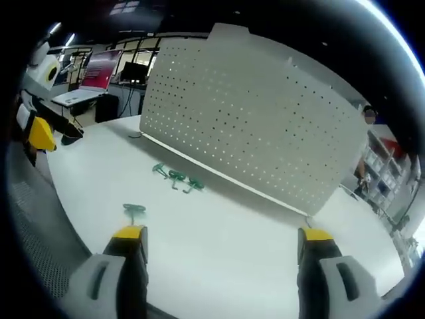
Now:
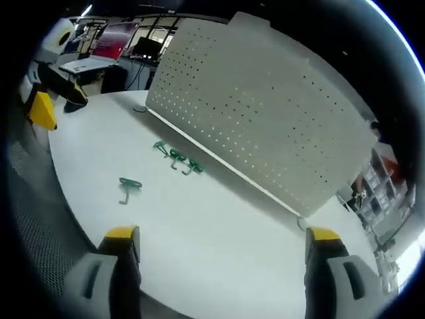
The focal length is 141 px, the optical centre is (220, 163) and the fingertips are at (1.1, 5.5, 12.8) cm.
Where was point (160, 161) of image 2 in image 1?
[161, 184]
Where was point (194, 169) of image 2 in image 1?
[194, 187]
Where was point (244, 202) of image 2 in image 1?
[249, 211]
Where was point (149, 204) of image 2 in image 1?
[155, 225]
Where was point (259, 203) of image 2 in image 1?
[265, 210]
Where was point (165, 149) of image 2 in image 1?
[164, 171]
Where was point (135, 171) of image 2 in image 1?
[137, 196]
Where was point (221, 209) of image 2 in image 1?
[226, 222]
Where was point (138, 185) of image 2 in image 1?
[142, 209]
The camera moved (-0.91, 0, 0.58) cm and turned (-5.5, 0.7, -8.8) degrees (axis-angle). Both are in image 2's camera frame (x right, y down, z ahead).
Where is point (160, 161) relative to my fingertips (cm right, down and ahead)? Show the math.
Same point in image 1: (161, 184)
Lens distortion: small
Without the rotation = (161, 184) rotated by (5.5, -0.7, 8.8) degrees = (158, 161)
Parallax in x = 158 - 160 = -2 px, too small to triangulate
Depth by eye: about 30.0 cm
Right of the camera: about -13.8 cm
Down from the camera: about -0.3 cm
From the fingertips = (right, down, depth) - fingertips = (-13.8, -0.3, 30.0) - (1.1, 5.5, 12.8) = (-14.9, -5.8, 17.2) cm
Between the fingers? no
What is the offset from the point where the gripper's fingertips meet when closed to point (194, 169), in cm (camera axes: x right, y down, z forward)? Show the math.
Same point in image 1: (194, 187)
Lens distortion: small
Without the rotation = (194, 187) rotated by (5.5, -0.7, 8.8) degrees = (190, 169)
Parallax in x = 190 - 194 = -4 px, too small to triangulate
Depth by eye: about 33.9 cm
Right of the camera: about -6.5 cm
Down from the camera: about 1.6 cm
From the fingertips = (right, down, depth) - fingertips = (-6.5, 1.6, 33.9) - (1.1, 5.5, 12.8) = (-7.6, -3.9, 21.1) cm
Between the fingers? no
